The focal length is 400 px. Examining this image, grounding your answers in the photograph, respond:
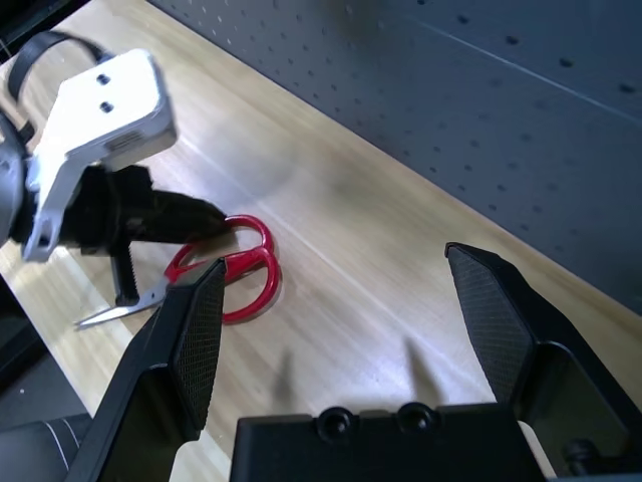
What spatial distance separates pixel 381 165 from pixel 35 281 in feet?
0.981

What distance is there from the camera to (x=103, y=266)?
0.319 meters

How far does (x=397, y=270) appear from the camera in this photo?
28.2 centimetres

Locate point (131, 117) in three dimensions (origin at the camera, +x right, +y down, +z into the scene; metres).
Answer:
(-0.086, -0.058, 0.184)

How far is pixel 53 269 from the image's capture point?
32.4 centimetres

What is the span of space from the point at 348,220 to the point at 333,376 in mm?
114

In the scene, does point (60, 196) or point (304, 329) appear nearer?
point (60, 196)

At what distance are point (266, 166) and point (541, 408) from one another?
28.2 cm

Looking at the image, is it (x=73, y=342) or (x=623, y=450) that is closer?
(x=623, y=450)

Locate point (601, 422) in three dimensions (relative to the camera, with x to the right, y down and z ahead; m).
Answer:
(0.049, 0.031, 0.067)

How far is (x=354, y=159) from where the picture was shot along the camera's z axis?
1.061ft

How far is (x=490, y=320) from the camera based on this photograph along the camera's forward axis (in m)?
0.100

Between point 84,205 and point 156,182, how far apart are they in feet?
0.430

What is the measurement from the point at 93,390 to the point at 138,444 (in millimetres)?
251

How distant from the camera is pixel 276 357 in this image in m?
0.271

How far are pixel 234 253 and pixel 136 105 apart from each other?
0.144 metres

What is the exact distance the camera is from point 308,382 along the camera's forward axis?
262 millimetres

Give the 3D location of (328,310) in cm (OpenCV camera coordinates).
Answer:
(0.9, 4.9, 27.8)

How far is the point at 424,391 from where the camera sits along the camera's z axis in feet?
0.817

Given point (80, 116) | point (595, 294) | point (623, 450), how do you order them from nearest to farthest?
point (623, 450) → point (80, 116) → point (595, 294)

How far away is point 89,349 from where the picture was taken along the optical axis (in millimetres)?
292

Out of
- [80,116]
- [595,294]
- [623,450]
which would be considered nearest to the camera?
[623,450]

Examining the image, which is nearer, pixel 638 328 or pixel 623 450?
pixel 623 450
